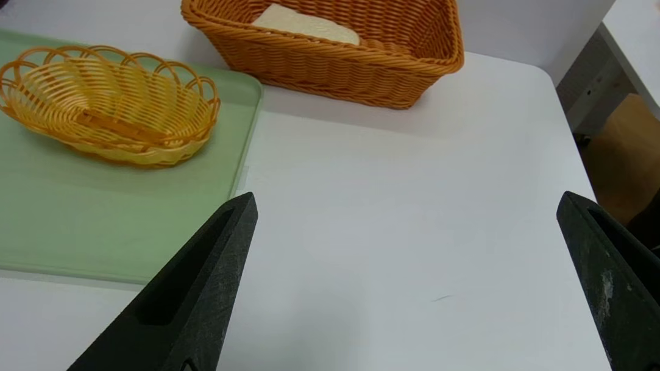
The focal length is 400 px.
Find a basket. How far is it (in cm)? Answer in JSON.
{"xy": [381, 72], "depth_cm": 41.6}
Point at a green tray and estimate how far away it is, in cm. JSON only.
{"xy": [85, 218], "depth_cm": 32.8}
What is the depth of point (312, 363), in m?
0.30
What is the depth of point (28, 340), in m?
0.27
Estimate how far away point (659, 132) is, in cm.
189.3
